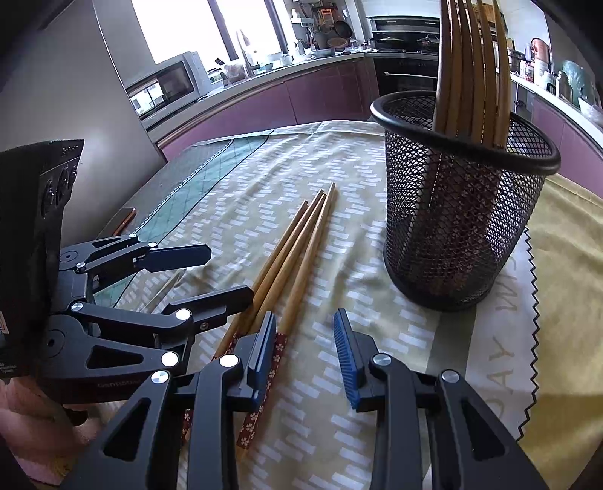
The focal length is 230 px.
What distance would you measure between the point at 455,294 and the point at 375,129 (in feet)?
0.825

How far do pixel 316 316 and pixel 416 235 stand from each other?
0.073 m

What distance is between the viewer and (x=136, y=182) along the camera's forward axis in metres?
0.467

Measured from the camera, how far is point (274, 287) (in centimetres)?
14.8

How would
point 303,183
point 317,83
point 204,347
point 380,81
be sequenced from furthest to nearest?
point 380,81 → point 317,83 → point 303,183 → point 204,347

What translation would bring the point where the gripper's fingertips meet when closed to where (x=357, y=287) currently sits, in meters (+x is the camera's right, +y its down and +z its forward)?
(0.032, -0.020, 0.009)

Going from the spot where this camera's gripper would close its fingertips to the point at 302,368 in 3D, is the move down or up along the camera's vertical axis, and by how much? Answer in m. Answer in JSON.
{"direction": "down", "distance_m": 0.021}

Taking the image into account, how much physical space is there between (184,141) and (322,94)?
1031 millimetres

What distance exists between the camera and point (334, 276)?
0.484 ft

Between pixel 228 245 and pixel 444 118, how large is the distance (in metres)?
0.186

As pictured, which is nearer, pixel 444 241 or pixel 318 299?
pixel 444 241

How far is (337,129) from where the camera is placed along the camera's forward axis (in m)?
0.282

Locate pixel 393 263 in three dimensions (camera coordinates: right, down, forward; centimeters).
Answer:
(5.3, 0.2, 13.0)

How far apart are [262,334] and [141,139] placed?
2.077 ft

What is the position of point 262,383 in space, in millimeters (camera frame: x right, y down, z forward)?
(-14, 44, 74)

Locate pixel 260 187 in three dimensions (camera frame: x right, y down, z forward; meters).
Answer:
(-0.045, -0.079, 0.239)

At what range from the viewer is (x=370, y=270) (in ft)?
0.471

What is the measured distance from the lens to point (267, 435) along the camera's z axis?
95 mm

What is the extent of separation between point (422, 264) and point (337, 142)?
0.734 ft

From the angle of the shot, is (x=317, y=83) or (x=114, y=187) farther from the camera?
(x=317, y=83)

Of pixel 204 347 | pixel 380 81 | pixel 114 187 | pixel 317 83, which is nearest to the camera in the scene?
pixel 204 347

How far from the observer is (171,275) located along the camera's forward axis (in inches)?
7.38

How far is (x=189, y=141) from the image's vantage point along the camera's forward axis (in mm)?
633

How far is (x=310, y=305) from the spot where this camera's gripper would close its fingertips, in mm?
14

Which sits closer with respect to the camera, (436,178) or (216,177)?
(436,178)

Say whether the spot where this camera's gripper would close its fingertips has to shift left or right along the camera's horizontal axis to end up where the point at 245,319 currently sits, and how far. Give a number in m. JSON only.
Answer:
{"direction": "left", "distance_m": 0.037}

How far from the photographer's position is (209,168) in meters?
0.321
